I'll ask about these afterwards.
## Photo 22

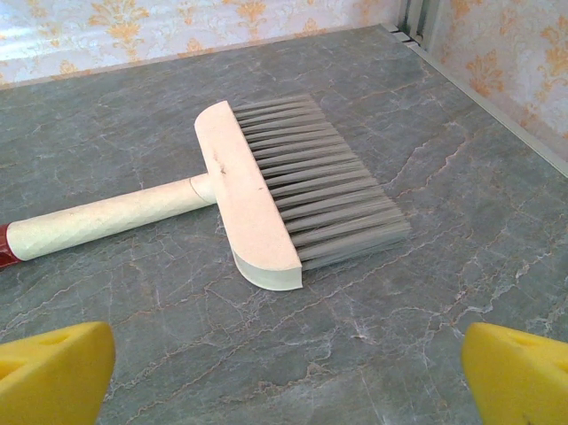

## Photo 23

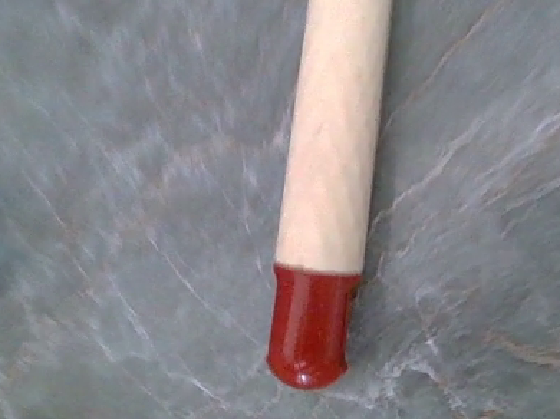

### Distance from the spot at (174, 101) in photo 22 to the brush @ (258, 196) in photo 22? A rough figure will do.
17 cm

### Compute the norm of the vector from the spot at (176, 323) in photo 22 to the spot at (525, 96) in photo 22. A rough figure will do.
36 cm

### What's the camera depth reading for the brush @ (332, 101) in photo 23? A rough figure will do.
14 cm

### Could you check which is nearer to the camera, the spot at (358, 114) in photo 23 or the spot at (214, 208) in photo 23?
the spot at (358, 114) in photo 23

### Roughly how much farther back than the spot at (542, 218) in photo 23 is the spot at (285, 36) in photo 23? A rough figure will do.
3 cm

